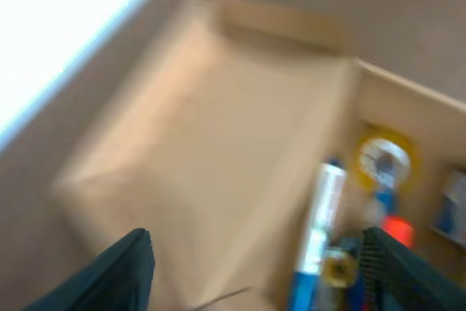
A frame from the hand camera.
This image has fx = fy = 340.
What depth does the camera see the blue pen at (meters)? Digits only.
0.297
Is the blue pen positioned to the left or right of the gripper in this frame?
right
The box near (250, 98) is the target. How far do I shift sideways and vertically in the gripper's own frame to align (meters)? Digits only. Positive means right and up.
[-0.008, -0.025]
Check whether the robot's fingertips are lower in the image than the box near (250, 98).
yes
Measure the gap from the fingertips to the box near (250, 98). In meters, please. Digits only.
0.179
